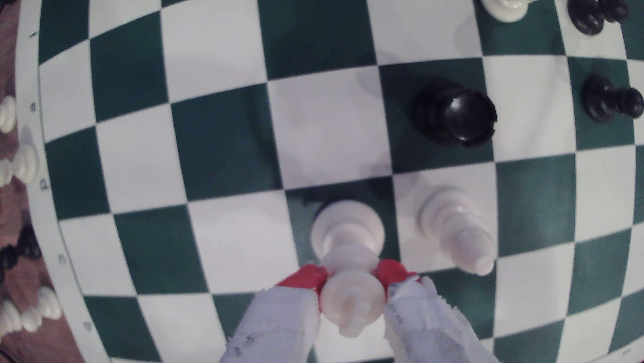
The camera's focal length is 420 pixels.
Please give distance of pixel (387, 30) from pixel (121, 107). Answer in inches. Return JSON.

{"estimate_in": 4.0}

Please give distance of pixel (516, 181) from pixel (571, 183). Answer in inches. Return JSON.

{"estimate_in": 1.0}

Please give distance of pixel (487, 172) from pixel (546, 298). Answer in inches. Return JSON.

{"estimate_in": 2.5}

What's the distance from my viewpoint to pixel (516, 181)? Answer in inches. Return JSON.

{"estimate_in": 5.4}

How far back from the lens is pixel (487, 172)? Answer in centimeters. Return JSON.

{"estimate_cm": 13.6}

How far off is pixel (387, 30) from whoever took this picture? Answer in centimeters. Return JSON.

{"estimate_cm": 12.7}

